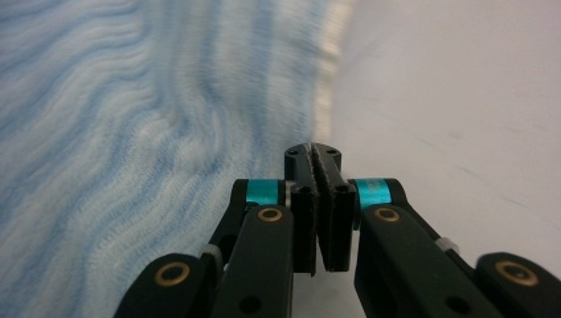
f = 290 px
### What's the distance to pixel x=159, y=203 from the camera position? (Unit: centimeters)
11.6

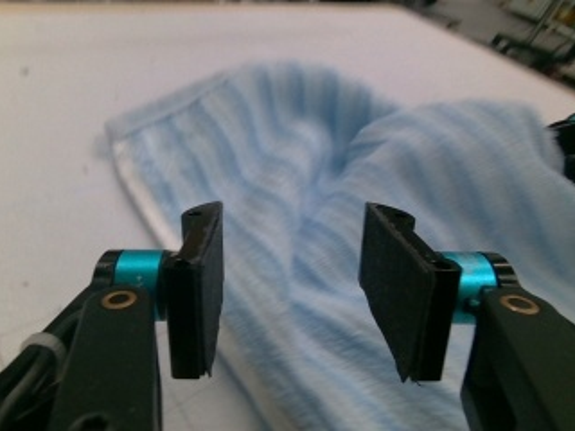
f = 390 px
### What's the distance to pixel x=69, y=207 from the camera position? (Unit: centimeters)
16.0

